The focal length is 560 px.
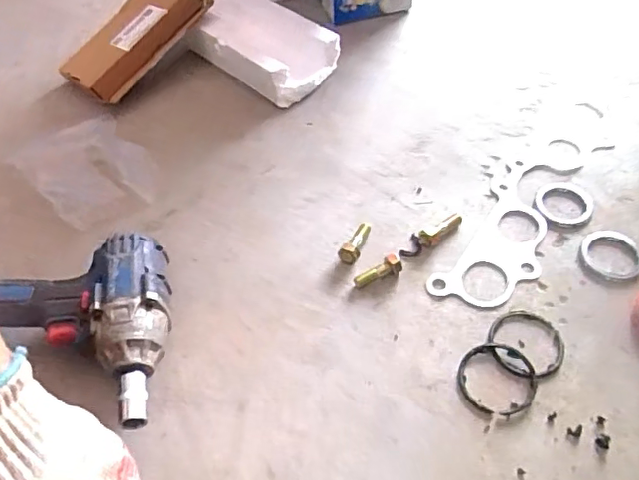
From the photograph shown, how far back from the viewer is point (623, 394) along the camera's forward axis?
0.438 m

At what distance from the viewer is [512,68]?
2.330 ft

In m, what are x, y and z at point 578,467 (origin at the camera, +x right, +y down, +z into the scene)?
(0.190, 0.167, 0.409)

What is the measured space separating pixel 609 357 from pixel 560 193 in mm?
185

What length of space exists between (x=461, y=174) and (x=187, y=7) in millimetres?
423

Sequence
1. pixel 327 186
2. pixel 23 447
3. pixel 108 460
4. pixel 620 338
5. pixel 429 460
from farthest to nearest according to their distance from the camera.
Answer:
pixel 327 186, pixel 620 338, pixel 429 460, pixel 108 460, pixel 23 447

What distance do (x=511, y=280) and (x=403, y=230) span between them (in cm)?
11.4

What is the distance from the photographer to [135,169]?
2.060ft

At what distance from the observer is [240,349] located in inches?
19.36

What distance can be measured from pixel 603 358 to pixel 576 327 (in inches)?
1.29

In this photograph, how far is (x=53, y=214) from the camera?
1.984 feet

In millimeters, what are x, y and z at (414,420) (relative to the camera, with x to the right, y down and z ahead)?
(75, 142, 437)

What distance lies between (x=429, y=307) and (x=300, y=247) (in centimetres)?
14.1

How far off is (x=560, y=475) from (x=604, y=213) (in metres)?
0.269

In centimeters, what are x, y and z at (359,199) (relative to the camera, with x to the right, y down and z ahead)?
(4.2, -4.4, 59.2)

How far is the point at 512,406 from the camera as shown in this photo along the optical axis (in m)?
0.439

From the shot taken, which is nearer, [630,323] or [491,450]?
[491,450]

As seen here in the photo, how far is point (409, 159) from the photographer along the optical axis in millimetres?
626

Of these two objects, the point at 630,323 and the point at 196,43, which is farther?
the point at 196,43

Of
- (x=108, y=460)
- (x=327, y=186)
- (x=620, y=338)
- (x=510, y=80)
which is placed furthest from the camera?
(x=510, y=80)

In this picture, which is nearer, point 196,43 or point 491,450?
point 491,450

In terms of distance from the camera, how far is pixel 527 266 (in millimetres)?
521

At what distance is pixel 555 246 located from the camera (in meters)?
0.534
